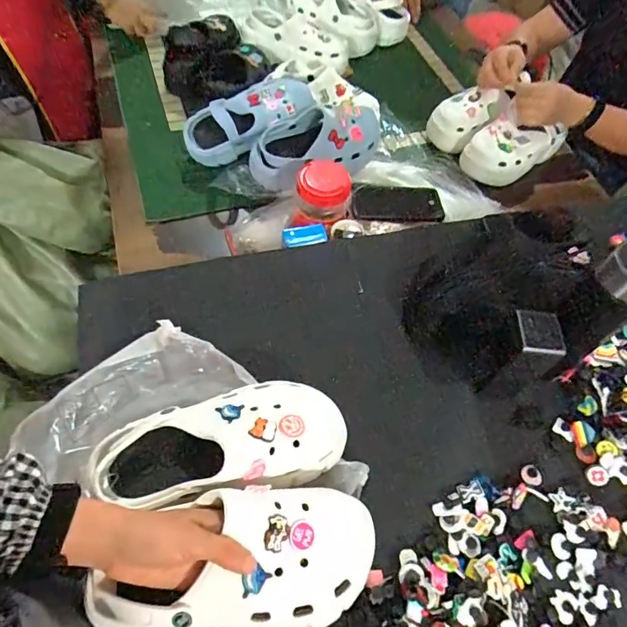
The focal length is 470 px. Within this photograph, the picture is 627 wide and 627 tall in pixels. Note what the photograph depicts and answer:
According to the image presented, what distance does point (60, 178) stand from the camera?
2.457 feet

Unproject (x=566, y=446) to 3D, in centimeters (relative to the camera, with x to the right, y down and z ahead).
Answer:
(30.3, 16.0, 55.9)

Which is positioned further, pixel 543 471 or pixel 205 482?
pixel 543 471

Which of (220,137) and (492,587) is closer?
(492,587)

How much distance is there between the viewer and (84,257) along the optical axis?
0.824m

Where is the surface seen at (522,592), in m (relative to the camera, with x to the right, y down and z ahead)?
(0.206, 0.275, 0.458)

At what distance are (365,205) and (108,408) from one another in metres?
0.507

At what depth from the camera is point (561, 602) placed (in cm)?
46.6

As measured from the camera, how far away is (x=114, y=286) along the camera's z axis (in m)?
0.839

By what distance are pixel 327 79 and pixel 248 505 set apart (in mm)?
826

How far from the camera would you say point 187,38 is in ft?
3.072

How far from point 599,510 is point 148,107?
1036mm

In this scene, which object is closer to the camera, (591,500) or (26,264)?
(591,500)

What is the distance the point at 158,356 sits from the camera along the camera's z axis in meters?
0.565

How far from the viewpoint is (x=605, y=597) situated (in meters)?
0.469

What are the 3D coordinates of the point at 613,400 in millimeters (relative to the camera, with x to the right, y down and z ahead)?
(369, 107, 574)

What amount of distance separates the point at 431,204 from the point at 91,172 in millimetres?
569

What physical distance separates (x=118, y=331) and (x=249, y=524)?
22.81 inches

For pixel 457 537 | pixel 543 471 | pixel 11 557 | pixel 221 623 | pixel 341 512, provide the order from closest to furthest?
pixel 11 557, pixel 221 623, pixel 341 512, pixel 457 537, pixel 543 471

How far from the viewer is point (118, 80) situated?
933 mm

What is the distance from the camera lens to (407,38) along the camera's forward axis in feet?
3.691

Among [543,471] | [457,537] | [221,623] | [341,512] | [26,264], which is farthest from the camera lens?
[26,264]

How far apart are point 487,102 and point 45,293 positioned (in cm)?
91.4
